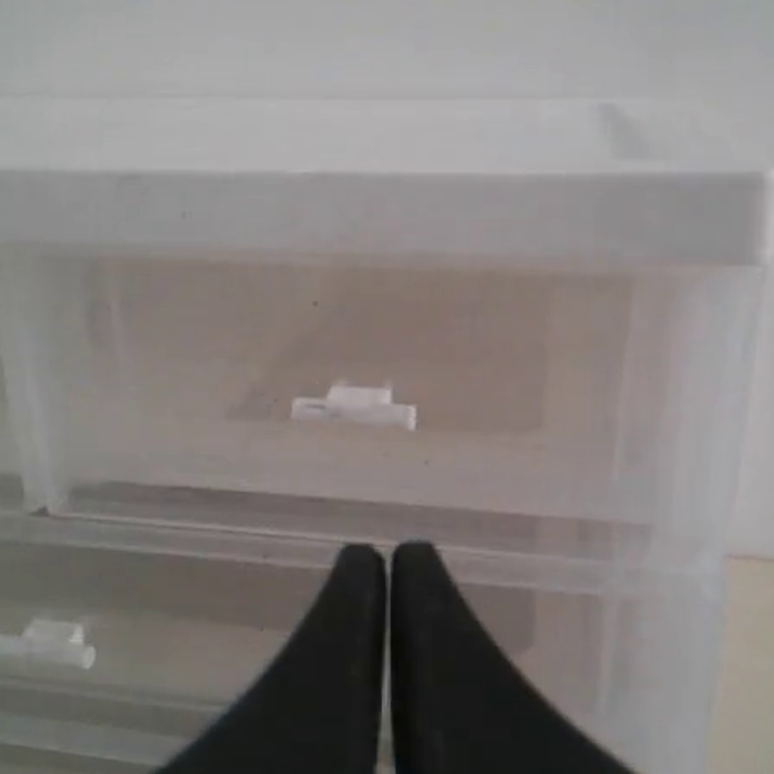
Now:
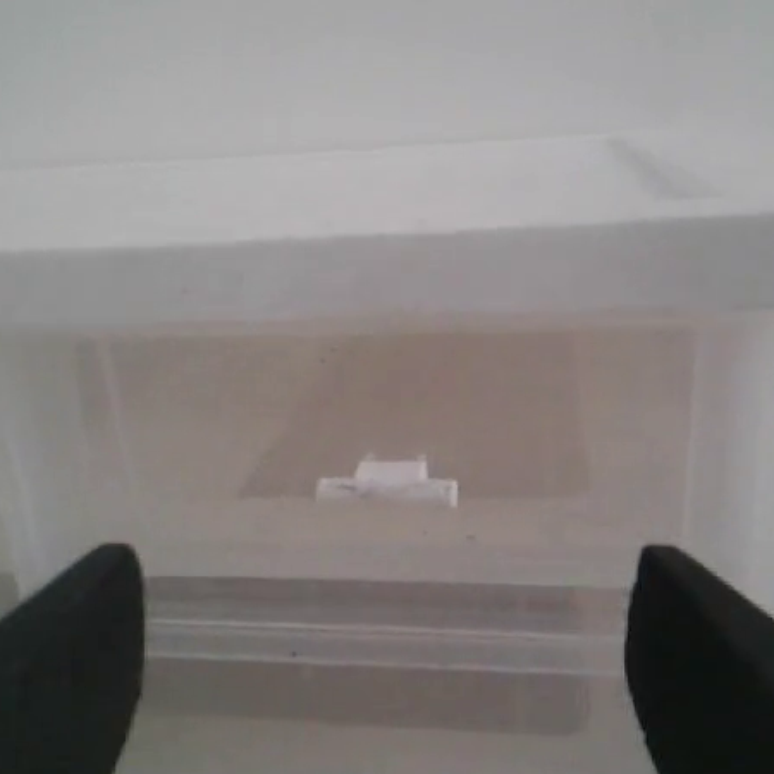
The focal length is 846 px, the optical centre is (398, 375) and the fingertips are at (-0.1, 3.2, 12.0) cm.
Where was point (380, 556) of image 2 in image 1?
[349, 475]
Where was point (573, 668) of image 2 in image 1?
[522, 582]
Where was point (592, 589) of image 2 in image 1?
[536, 515]
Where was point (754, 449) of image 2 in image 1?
[680, 396]
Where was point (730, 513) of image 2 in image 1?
[656, 455]
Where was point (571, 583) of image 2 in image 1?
[519, 510]
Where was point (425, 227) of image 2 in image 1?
[401, 170]
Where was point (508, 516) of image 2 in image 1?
[464, 447]
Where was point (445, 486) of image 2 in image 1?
[404, 410]
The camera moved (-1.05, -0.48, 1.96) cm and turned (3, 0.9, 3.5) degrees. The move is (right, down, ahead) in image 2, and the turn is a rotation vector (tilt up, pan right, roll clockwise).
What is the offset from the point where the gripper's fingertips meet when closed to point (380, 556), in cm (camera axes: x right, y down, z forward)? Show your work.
Match in image 1: (349, 475)
Lens distortion: small
Without the rotation = (349, 475) rotated by (-3, -0.9, -3.5) degrees = (343, 524)
Parallax in x = 343 - 380 = -37 px
Pixels from centre = 343 - 398 = -55 px
Depth = (focal length * move right - pixels from centre * move ahead) / parallax = (846 * (-1.05) - (-55) * 1.96) / (-37) = (-888.3 - (-107.8)) / (-37) = -780.5 / (-37) = 21.1 cm
Right of the camera = (x - centre x) * depth / focal length = (380 - 398) * 21.1 / 846 = -0.4 cm
Down from the camera = (y - centre y) * depth / focal length = (556 - 375) * 21.1 / 846 = 4.5 cm
From the fingertips = (right, down, depth) - fingertips = (-0.4, 4.5, 21.1) - (-0.1, 3.2, 12.0) = (-0.3, 1.3, 9.1) cm
Is that point where the fingertips would close? no
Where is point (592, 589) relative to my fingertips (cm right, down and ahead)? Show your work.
Match in image 1: (536, 515)
Lens distortion: small
Without the rotation = (536, 515) rotated by (-3, -0.9, -3.5) degrees = (533, 552)
Parallax in x = 533 - 592 = -59 px
Pixels from centre = 533 - 398 = 135 px
Depth = (focal length * move right - pixels from centre * move ahead) / parallax = (846 * (-1.05) - 135 * 1.96) / (-59) = (-888.3 - 264.6) / (-59) = -1152.9 / (-59) = 19.5 cm
Right of the camera = (x - centre x) * depth / focal length = (592 - 398) * 19.5 / 846 = 4.5 cm
Down from the camera = (y - centre y) * depth / focal length = (589 - 375) * 19.5 / 846 = 4.9 cm
From the fingertips = (right, down, depth) - fingertips = (4.5, 4.9, 19.5) - (-0.1, 3.2, 12.0) = (4.6, 1.7, 7.5) cm
Is that point where the fingertips would close? no
